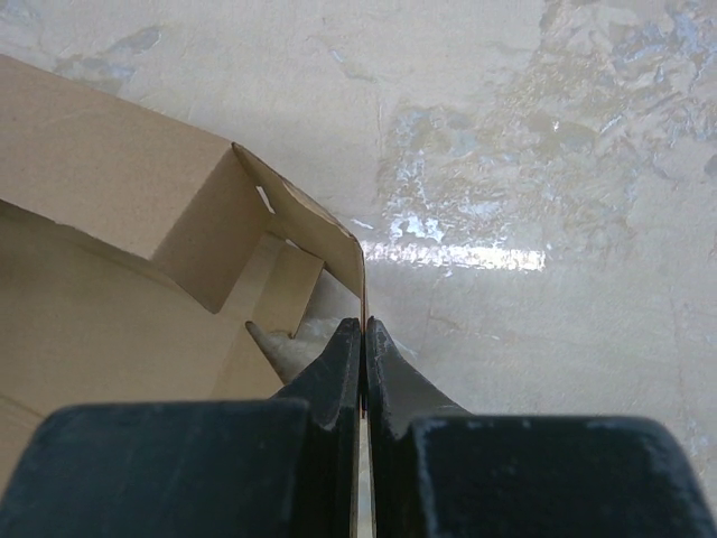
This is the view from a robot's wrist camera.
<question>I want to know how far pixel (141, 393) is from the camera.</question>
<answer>238 mm.</answer>
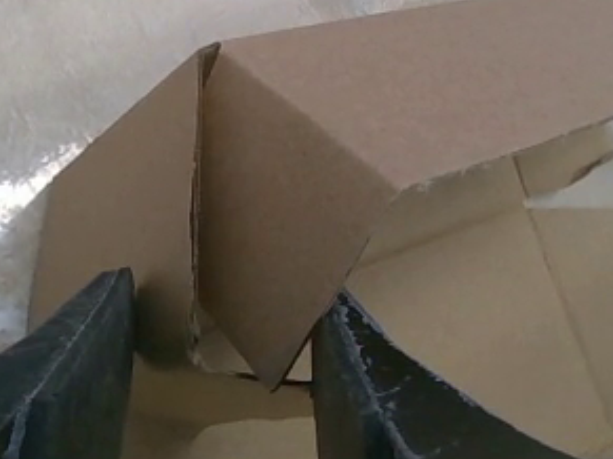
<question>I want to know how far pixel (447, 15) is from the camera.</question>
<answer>171 mm.</answer>
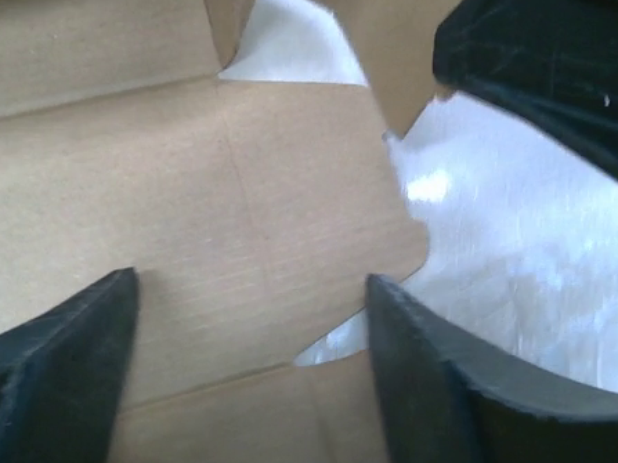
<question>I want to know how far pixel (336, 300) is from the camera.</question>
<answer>154 mm.</answer>
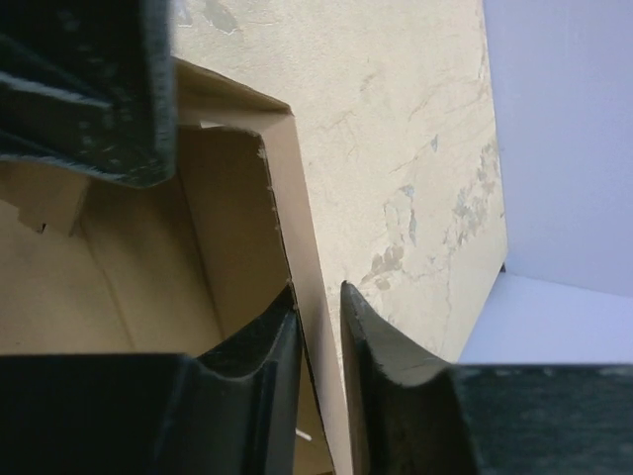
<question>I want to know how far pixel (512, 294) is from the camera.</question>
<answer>707 mm.</answer>
